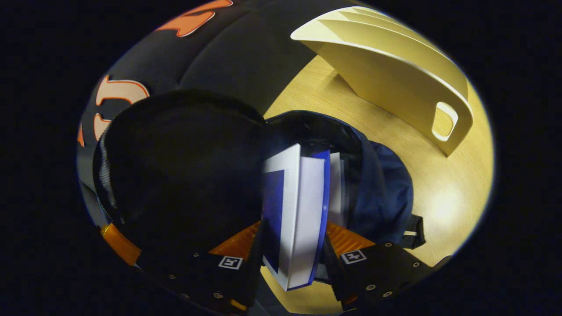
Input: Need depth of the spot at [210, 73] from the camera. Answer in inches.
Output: Approx. 10.2 inches
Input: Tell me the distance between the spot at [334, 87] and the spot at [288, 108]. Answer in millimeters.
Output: Approx. 151 millimeters
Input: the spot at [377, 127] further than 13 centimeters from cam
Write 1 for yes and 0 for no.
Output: 1
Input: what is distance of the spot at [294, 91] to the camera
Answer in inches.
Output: Approx. 14.6 inches
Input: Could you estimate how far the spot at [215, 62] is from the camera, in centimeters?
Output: Approx. 24.0 centimeters
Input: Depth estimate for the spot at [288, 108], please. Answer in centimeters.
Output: Approx. 37.7 centimeters
